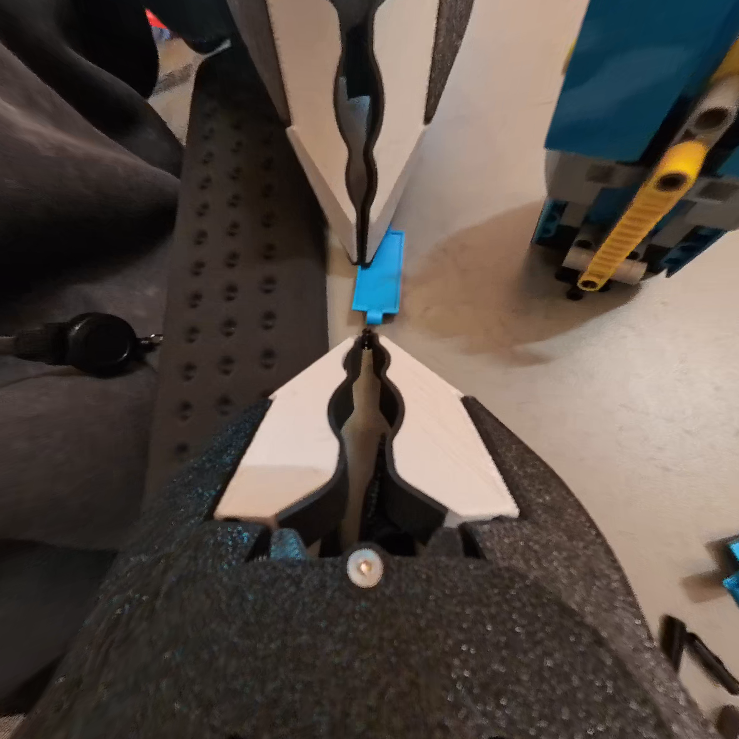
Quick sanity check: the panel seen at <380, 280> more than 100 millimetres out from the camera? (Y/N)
Y.

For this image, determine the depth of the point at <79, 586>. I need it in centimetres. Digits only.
14.7

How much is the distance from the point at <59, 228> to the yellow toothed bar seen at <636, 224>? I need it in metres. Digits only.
0.252

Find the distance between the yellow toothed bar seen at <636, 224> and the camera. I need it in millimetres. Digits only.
88

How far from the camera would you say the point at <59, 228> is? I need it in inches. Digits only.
6.4

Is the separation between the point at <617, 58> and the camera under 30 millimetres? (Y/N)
N.

